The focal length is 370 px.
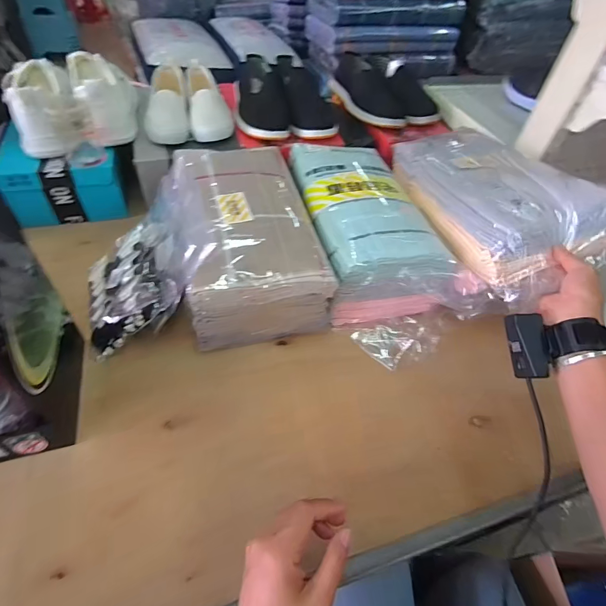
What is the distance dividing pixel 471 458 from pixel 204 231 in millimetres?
433

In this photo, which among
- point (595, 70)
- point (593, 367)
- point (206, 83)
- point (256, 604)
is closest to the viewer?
point (256, 604)

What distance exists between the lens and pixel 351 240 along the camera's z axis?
1.654 feet

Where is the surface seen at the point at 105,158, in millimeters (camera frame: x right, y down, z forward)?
(-331, -242, 618)

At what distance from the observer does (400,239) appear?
50.1cm

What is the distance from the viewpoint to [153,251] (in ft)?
1.73

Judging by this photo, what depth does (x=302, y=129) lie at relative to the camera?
2.388 ft

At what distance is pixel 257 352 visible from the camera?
1.719ft

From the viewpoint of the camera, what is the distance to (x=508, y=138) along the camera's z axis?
0.79 metres

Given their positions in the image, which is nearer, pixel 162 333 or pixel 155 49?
pixel 162 333

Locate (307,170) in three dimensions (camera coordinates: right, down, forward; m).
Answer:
(0.007, -0.224, 0.623)

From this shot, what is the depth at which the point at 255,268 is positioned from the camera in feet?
1.48

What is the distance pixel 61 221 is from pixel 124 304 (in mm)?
296

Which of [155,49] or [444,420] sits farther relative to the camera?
[155,49]

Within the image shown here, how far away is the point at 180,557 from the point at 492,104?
106.4 centimetres

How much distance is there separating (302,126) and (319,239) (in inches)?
12.72

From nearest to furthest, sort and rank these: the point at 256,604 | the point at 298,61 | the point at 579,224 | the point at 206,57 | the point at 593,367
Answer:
the point at 256,604 < the point at 593,367 < the point at 579,224 < the point at 206,57 < the point at 298,61

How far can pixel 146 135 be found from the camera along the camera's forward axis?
2.183 feet

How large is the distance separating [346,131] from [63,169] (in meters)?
0.60

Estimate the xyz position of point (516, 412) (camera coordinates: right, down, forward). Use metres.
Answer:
(0.268, 0.138, 0.463)

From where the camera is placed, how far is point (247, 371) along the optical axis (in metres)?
0.51

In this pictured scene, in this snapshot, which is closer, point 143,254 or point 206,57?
point 143,254

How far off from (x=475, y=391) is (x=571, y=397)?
0.400 feet
